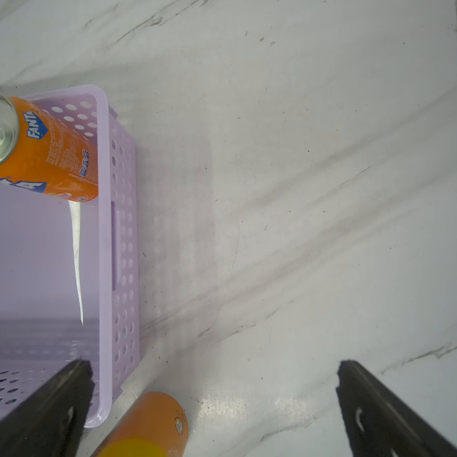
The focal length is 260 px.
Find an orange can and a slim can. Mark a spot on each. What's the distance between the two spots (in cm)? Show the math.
Orange can: at (24, 149), depth ≈ 19.4 cm
Slim can: at (152, 430), depth ≈ 20.4 cm
Gap across the image ≈ 22.6 cm
Depth gap = 20.4 - 19.4 = 1.0 cm
Total distance = √(gap across the image² + depth gap²) = √(22.6² + 1.0²) = 22.6 cm
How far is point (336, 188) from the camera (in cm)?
25.5
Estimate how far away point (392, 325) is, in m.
0.237
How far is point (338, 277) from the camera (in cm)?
24.8
